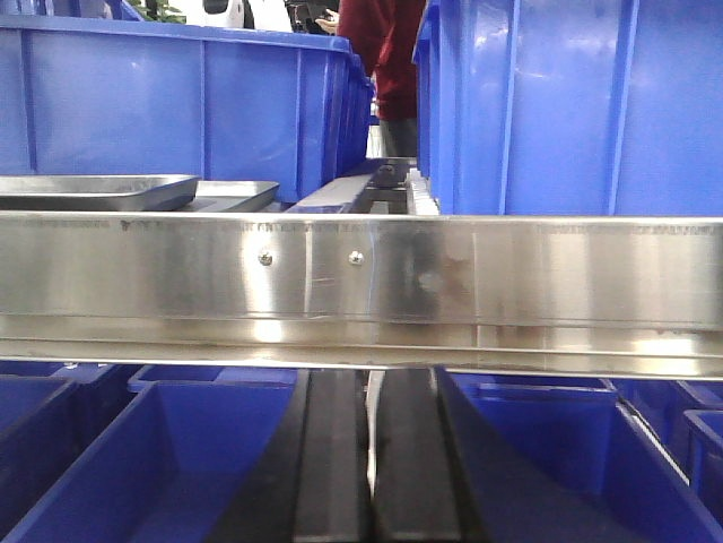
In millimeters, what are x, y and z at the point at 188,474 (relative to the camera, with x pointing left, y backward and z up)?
(288, -926, -365)

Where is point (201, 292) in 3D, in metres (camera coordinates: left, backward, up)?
(0.101, -0.350, -0.024)

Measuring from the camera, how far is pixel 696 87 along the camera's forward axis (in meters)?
0.341

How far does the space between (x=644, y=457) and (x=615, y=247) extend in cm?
61.9

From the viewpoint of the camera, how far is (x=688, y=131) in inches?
13.73

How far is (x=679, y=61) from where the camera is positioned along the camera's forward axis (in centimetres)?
33.5

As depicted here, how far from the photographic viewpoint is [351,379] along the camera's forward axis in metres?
0.101

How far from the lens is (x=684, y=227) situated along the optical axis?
31.0cm

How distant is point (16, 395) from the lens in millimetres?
856

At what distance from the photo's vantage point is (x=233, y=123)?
59.8 cm

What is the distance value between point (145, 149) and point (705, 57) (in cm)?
51.5

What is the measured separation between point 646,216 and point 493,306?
0.103 m

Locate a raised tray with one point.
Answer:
(96, 190)

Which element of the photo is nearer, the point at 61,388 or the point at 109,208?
the point at 109,208

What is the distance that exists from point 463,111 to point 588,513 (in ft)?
1.067

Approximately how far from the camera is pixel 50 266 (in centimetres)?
35.1

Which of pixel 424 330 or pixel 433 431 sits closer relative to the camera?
pixel 433 431

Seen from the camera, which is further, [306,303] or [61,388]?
[61,388]
